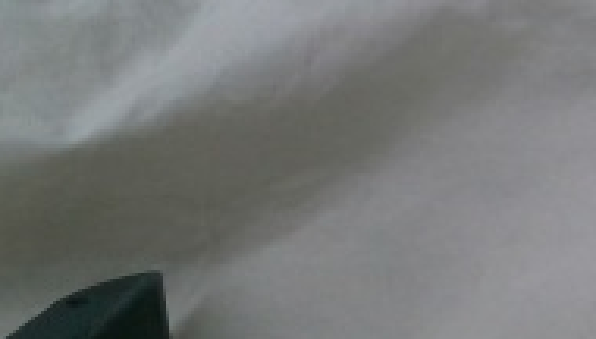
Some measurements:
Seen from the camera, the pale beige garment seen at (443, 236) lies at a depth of 92 millimetres.
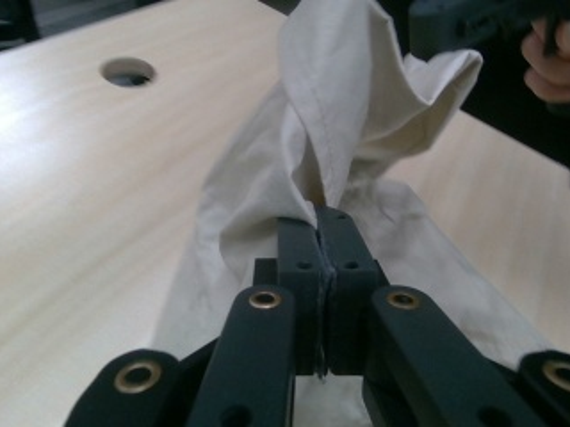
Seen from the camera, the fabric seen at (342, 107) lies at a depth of 124 millimetres.
